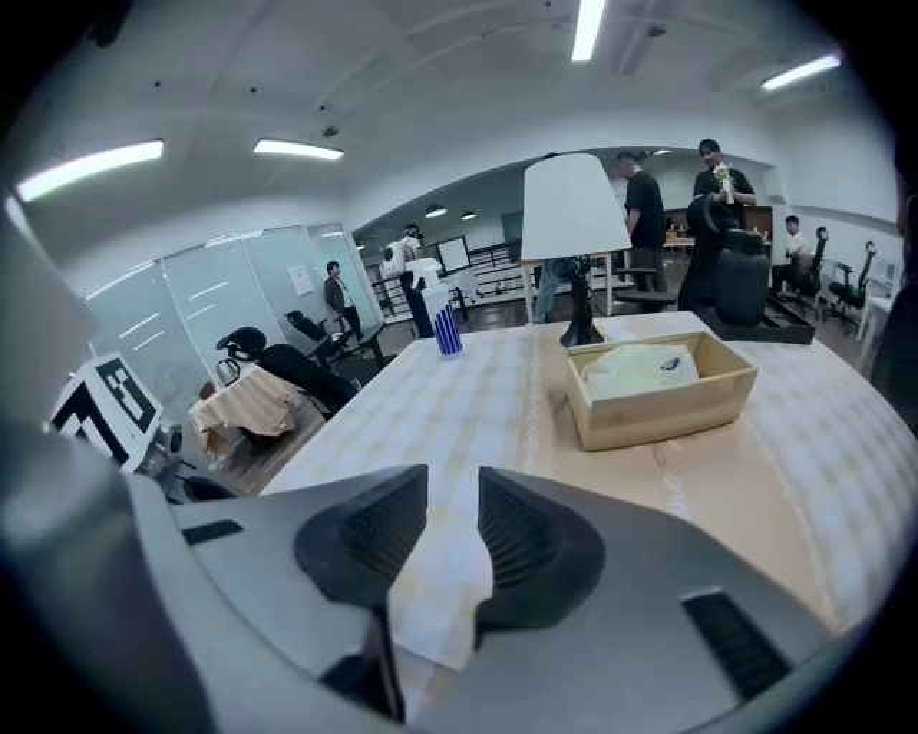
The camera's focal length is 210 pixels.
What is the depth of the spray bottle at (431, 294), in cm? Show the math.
Physical size ~ 23.8 cm
Opposite edges: (421, 259), (451, 357)
Size in the image = sqrt((451 - 421)**2 + (357 - 259)**2) = 102 px
Depth = focal length * physical size / size in the image = 210 * 23.8 / 102 = 49.0 cm
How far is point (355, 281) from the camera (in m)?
3.602
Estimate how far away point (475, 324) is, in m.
2.829
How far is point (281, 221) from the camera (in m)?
2.189
